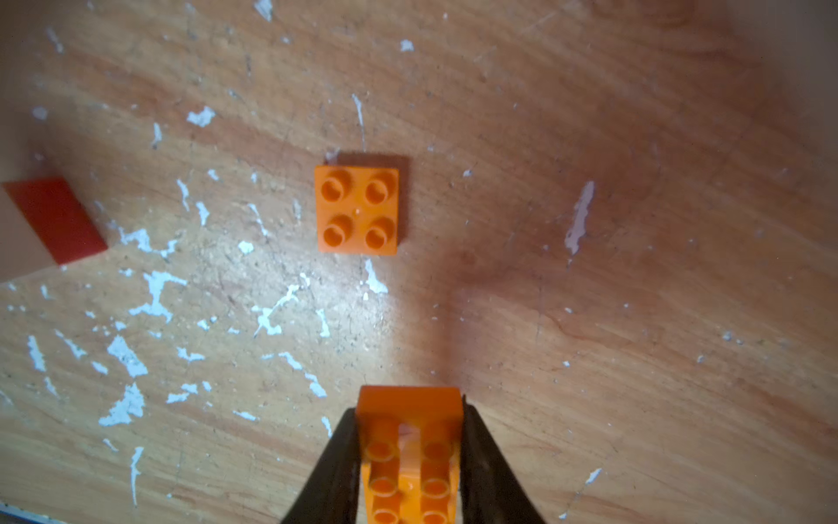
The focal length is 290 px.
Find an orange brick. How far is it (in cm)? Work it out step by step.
Pixel: (356, 193)
Edge pixels: (316, 209), (397, 211)
Apparent span = sqrt((397 - 316)^2 + (211 - 209)^2) = 81 px
Real span ≈ 3.1 cm
Distance from the camera = focal length * real span / apparent span = 290 * 3.1 / 81 = 11.1 cm
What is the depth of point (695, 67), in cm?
10.4
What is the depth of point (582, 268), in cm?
12.8
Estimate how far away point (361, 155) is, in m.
0.116
